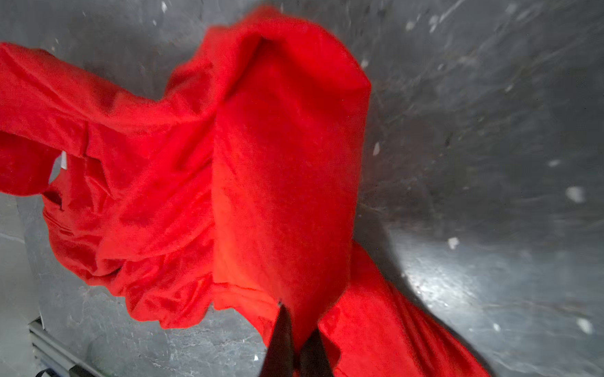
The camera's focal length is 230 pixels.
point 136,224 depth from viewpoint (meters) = 0.173
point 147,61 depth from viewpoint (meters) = 0.207
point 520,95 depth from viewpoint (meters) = 0.104
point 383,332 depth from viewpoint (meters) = 0.139
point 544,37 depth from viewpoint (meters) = 0.098
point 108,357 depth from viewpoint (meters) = 0.339
